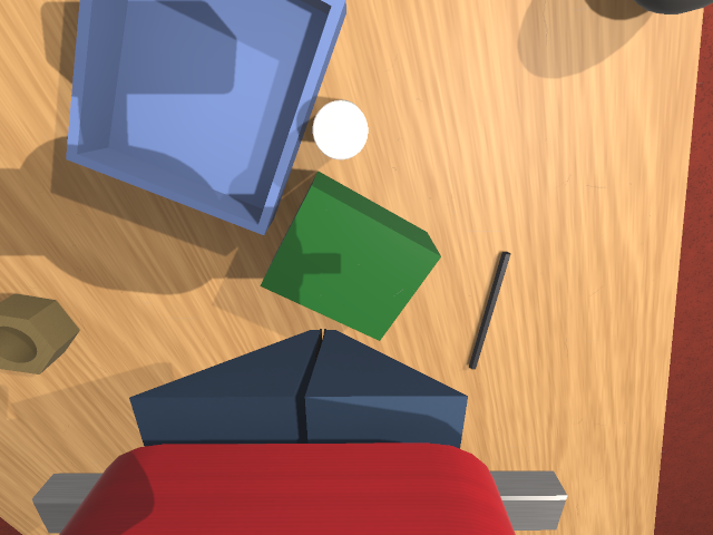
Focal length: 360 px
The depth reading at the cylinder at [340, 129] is 0.128 meters.
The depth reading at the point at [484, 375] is 0.238 meters.
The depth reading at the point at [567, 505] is 0.302 meters.
